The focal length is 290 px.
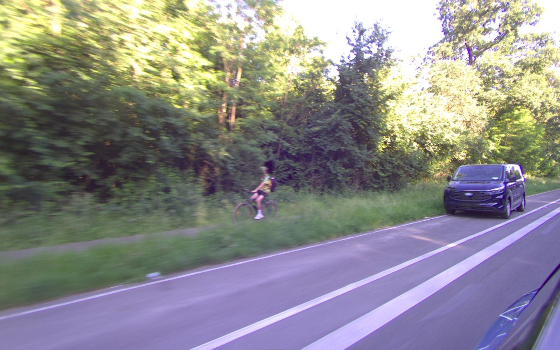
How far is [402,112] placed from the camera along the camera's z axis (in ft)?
56.5

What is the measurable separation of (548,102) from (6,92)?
38.0m

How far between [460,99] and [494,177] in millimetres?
21106

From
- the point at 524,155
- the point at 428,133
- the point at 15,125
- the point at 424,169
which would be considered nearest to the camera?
the point at 15,125

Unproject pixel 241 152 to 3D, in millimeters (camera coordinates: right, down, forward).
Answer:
(-1547, -836, 13003)

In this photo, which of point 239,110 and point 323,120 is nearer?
point 323,120

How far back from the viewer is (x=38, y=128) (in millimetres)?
8089

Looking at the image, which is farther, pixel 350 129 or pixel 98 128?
pixel 350 129

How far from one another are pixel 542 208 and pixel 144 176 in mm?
16212

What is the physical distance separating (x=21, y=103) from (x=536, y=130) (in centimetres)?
5335

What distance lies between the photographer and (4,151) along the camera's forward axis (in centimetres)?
682

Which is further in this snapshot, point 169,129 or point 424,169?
point 424,169

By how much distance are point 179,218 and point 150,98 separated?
342cm

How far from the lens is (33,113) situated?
260 inches

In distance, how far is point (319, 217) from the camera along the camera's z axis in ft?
26.8

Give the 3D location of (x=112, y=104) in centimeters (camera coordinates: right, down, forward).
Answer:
(-507, -200, 898)

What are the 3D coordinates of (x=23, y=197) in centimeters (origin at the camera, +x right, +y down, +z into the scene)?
(-648, 64, 742)

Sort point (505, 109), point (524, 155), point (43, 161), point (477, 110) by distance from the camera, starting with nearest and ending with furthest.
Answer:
1. point (43, 161)
2. point (477, 110)
3. point (505, 109)
4. point (524, 155)

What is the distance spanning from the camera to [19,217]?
7.13m

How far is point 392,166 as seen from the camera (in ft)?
62.9

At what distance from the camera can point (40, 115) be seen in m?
7.15

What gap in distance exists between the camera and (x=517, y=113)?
3689 centimetres

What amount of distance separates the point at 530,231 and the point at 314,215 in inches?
222
